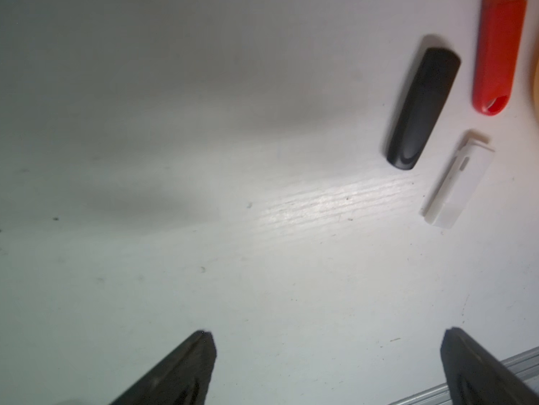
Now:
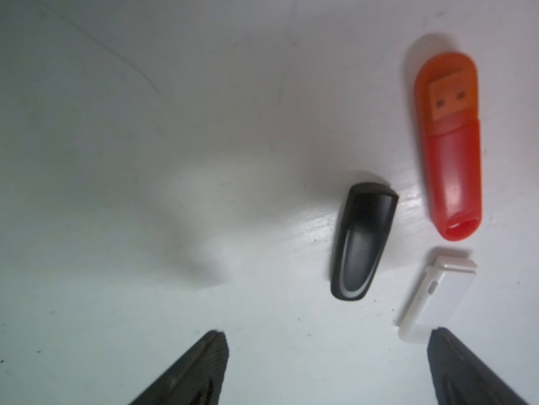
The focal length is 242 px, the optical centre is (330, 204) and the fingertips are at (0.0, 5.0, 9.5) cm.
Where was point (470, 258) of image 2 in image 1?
[488, 145]
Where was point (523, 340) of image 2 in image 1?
[506, 237]
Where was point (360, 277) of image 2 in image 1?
[418, 141]
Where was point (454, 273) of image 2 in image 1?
[482, 149]
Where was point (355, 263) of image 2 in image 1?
[418, 126]
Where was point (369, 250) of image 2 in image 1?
[431, 111]
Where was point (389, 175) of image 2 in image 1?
[454, 42]
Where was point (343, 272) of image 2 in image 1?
[407, 134]
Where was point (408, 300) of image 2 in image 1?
[438, 184]
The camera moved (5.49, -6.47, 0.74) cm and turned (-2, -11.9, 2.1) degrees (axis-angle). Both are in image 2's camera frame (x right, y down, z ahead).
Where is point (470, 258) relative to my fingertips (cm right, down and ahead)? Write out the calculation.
Same point in image 1: (488, 145)
Lens distortion: small
With the camera's turn undone = (488, 145) rotated by (2, 11.9, -2.1) degrees = (572, 116)
Shift in y = 116 - 258 = -142 px
Pixels from centre = 116 - 204 = -88 px
Depth = (focal length * move down - pixels from centre * move ahead) / shift = (242 * (-6.47) - (-88) * 0.74) / (-142) = (-1565.74 - (-65.12)) / (-142) = -1500.62 / (-142) = 10.6 cm
Right of the camera ~ 6.1 cm
Down from the camera ~ 2.2 cm
Offset = (right, down, depth) - fingertips = (6.1, 2.2, 10.6) - (0.0, 5.0, 9.5) = (6.1, -2.8, 1.1) cm
Between the fingers? no
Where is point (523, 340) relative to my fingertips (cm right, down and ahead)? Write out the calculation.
Same point in image 1: (506, 237)
Lens distortion: small
With the camera's turn undone = (506, 237) rotated by (2, 11.9, -2.1) degrees = (598, 226)
Shift in y = 226 - 340 = -114 px
Pixels from centre = 226 - 204 = 22 px
Depth = (focal length * move down - pixels from centre * move ahead) / shift = (242 * (-6.47) - 22 * 0.74) / (-114) = (-1565.74 - 16.28) / (-114) = -1582.02 / (-114) = 13.9 cm
Right of the camera ~ 11.1 cm
Down from the camera ~ 7.3 cm
Offset = (right, down, depth) - fingertips = (11.1, 7.3, 13.9) - (0.0, 5.0, 9.5) = (11.1, 2.3, 4.4) cm
Between the fingers? no
